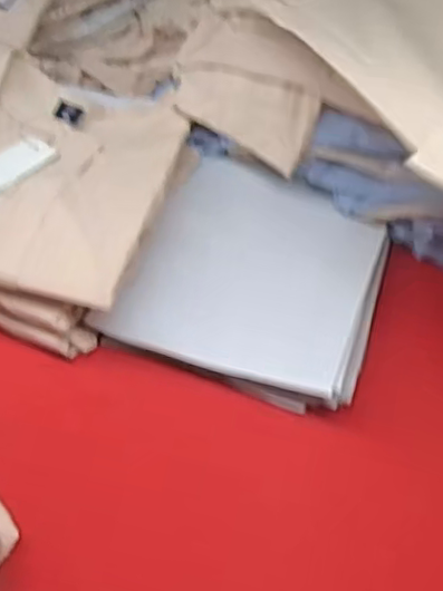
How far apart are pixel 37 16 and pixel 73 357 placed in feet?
1.34

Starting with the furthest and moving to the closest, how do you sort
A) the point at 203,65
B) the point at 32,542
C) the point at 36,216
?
the point at 203,65 > the point at 36,216 > the point at 32,542

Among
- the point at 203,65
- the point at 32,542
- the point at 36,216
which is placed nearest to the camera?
the point at 32,542

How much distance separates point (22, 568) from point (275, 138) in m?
0.40

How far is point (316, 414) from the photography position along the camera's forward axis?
553 millimetres

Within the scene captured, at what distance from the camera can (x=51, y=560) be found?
0.49 meters

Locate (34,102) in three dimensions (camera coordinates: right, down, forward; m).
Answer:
(-0.182, -0.188, 0.653)

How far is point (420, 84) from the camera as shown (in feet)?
1.53

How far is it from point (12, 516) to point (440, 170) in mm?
370

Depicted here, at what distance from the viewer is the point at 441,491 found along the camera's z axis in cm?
53.0

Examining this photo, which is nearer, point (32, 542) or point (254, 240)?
point (32, 542)

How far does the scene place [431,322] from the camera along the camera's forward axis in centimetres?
60.2

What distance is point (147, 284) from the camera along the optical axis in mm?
570

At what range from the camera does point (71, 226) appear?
563 millimetres

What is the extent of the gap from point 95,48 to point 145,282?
0.36 metres

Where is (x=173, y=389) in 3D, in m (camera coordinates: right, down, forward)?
(-0.040, 0.075, 0.563)

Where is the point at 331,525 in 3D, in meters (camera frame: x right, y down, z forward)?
(0.080, 0.169, 0.533)

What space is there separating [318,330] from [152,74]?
352 mm

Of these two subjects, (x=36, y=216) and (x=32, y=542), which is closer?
(x=32, y=542)

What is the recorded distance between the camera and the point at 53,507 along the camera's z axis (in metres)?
0.51

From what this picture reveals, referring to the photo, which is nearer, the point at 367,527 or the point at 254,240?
the point at 367,527

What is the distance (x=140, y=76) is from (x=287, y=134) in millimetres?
224

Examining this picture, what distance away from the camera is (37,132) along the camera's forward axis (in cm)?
63.3
